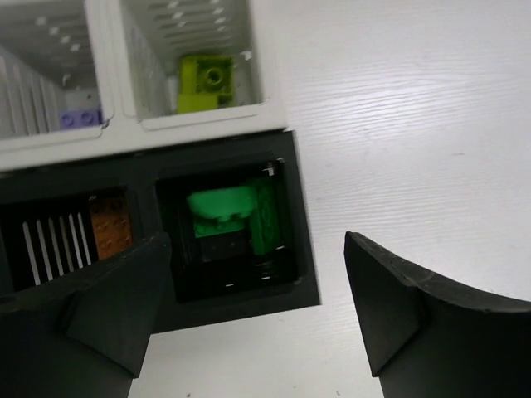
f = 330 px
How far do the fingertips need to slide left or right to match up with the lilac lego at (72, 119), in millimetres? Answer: Left: 154 millimetres.
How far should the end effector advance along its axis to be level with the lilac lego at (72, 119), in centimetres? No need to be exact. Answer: Approx. 14 centimetres.
